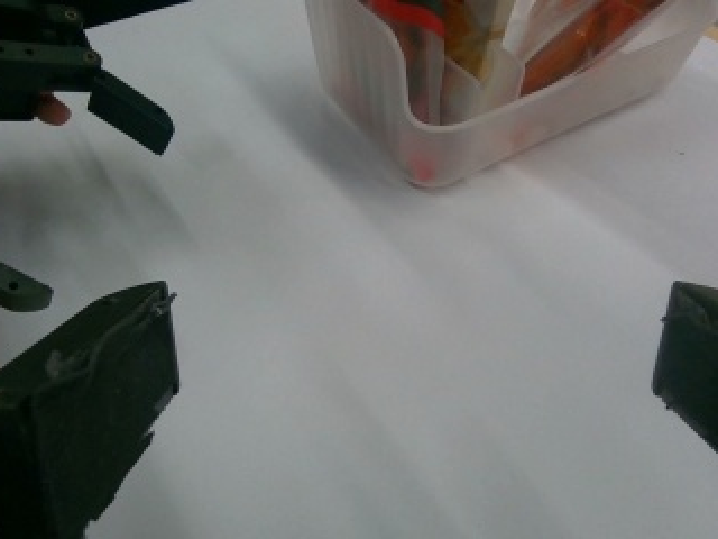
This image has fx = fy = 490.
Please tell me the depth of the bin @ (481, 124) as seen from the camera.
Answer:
About 23.5 cm from the camera.
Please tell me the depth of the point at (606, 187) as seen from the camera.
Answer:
About 27.1 cm from the camera.
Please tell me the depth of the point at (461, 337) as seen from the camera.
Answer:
About 22.0 cm from the camera.
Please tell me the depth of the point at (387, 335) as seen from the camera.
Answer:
About 22.3 cm from the camera.
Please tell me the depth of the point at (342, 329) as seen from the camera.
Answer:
About 22.6 cm from the camera.
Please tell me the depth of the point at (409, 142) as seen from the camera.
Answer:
About 24.5 cm from the camera.
